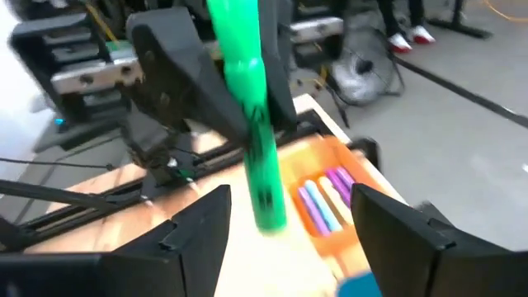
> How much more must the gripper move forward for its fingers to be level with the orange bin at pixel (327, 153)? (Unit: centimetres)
Around 38.0 cm.
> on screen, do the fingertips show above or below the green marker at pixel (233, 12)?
Below.
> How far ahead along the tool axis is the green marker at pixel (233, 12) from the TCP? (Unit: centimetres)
Around 1.6 cm.
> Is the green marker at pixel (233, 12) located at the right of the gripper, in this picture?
No.
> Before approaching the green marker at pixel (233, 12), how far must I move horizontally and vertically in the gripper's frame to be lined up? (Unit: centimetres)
Left: 2.4 cm / up: 6.8 cm.
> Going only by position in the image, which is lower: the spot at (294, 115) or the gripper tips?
The gripper tips.
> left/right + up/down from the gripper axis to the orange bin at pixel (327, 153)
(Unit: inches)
Right: 3.9 in / down: 5.2 in.
